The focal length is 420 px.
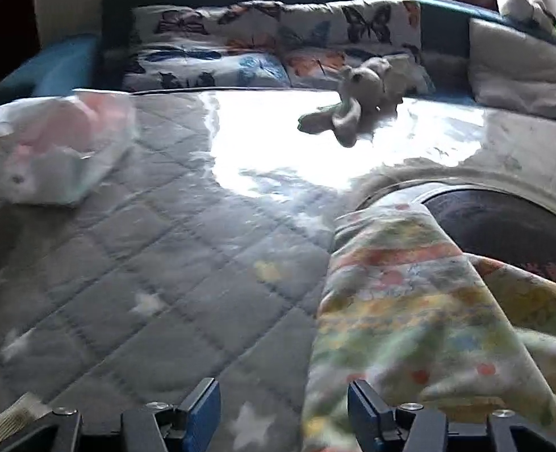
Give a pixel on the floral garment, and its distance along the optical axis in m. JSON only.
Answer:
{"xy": [443, 341], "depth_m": 0.204}

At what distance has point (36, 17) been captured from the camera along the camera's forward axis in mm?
1573

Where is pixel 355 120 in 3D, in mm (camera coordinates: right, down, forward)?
(81, -113, 434)

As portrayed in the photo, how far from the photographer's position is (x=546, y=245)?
0.321m

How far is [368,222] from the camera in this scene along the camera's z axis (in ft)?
0.937

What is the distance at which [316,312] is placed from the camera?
0.808 ft

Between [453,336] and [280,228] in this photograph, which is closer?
[453,336]

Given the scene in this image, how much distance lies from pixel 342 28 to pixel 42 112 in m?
1.502

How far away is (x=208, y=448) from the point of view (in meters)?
0.175

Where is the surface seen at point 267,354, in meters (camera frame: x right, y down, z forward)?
(-0.006, 0.069, 0.220)

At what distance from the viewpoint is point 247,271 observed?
27.0cm

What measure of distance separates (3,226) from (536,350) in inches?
16.02

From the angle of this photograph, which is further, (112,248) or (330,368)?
(112,248)

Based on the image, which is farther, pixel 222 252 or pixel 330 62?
pixel 330 62

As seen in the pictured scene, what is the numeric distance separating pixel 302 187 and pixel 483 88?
1.658 meters

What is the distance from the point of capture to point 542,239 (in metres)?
0.328

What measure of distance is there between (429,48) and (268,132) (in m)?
1.581

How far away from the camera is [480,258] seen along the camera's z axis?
10.28 inches
